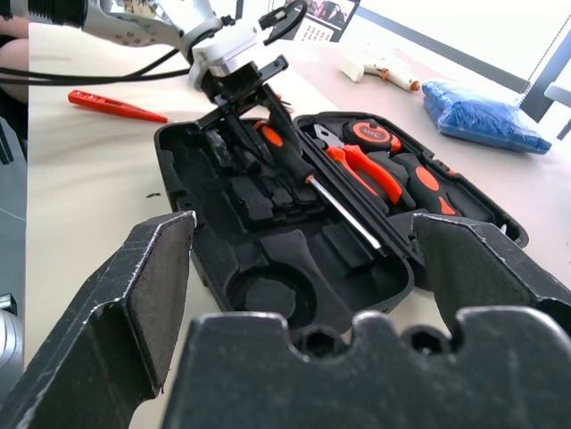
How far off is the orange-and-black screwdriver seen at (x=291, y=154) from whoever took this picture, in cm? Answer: Roughly 32.3 cm.
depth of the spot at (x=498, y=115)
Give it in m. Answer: Roughly 0.512 m.
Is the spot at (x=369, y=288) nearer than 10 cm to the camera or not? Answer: No.
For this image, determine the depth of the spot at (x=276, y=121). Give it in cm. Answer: Roughly 32.8 cm.
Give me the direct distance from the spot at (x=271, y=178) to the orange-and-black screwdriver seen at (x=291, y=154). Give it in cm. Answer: Roughly 2.9 cm.
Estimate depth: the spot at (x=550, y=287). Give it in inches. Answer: Roughly 2.3 in.
